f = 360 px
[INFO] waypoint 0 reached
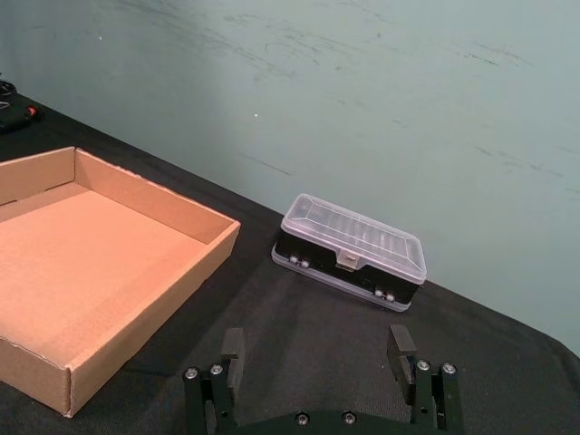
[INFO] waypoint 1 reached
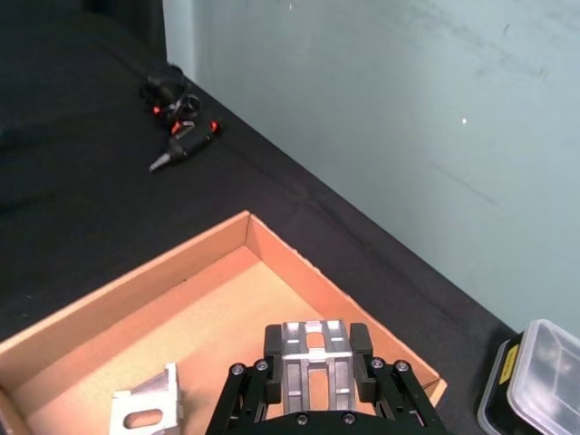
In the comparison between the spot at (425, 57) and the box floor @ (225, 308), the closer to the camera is the box floor @ (225, 308).
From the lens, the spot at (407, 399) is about 12.5 cm away.
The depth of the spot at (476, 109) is 52.4 cm.
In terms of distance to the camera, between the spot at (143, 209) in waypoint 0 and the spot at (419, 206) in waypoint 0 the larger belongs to the spot at (419, 206) in waypoint 0.
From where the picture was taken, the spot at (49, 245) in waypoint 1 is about 29.3 cm away.
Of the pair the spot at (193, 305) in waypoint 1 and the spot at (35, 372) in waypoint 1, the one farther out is the spot at (193, 305) in waypoint 1.
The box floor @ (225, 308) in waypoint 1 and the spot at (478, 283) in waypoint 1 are 53.3 cm apart.
